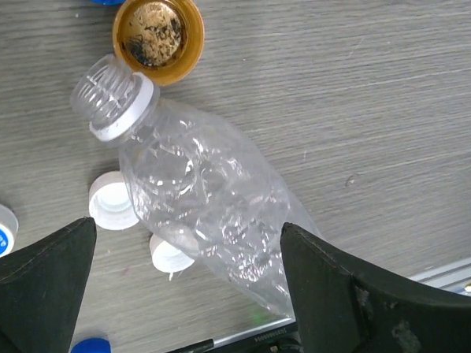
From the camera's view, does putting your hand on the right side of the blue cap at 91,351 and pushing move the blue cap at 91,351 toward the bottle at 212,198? No
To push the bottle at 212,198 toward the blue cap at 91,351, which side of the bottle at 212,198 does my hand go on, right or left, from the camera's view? Right
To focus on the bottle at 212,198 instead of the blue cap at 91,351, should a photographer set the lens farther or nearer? Nearer
